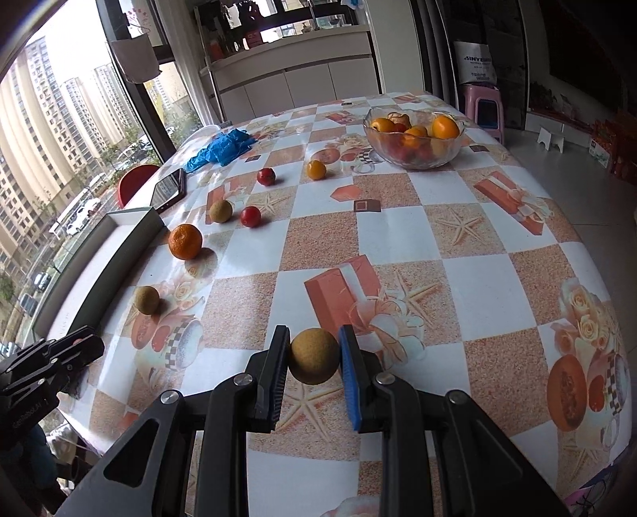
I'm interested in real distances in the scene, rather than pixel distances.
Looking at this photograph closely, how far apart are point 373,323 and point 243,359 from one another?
0.09 metres

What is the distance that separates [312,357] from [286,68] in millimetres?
1705

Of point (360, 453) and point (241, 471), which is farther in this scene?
point (360, 453)

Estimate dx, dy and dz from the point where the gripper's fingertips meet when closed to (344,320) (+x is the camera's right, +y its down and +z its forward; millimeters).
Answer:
(20, -5, 27)

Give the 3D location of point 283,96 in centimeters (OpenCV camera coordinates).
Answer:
(-19.5, -116.9, 131.6)

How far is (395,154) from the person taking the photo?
23.2 cm

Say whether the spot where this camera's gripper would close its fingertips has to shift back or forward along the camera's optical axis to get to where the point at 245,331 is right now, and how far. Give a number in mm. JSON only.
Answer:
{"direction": "forward", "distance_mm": 38}

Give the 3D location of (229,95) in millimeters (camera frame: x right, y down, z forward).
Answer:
(-567, -1208, 1281)

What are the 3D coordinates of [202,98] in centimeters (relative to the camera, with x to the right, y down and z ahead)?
(-77.0, -121.3, 125.6)

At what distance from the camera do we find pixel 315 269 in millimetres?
189

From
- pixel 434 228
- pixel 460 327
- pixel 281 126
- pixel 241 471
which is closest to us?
pixel 241 471

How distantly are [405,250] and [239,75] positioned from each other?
5.609ft

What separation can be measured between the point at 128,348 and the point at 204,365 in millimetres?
106

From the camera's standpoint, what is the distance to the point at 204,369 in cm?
15.4

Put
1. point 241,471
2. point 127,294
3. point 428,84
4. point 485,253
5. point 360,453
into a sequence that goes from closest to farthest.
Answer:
point 241,471, point 360,453, point 485,253, point 127,294, point 428,84

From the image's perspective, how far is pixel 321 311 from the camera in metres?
0.16

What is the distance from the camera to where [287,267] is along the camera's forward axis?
197mm

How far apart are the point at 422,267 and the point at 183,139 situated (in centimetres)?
178.1

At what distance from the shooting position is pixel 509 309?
12.6 centimetres

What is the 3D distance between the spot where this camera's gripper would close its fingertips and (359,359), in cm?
4.6

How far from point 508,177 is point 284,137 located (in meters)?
0.38

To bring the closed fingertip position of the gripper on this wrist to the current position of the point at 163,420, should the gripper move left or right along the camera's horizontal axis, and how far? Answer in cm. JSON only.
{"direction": "left", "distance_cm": 4.3}

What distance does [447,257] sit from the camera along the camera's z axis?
166 millimetres

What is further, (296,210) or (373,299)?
(296,210)

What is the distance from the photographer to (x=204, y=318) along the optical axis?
0.18m

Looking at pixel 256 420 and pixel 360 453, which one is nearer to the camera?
pixel 256 420

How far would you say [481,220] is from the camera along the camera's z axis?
0.586ft
